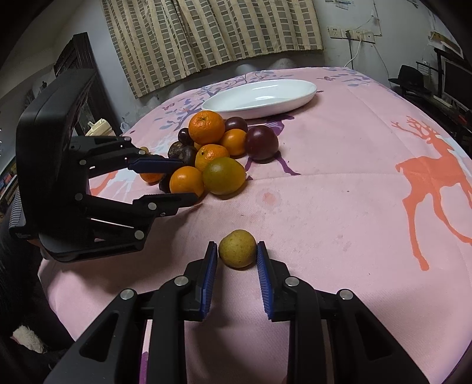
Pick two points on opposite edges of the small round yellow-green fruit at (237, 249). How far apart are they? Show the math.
Real span ≈ 2.7 cm
Opposite edges: (237, 229), (237, 269)
Span in the image = 269 - 229 = 40 px
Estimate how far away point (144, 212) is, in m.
0.12
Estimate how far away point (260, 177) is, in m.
0.19
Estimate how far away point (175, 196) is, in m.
0.15
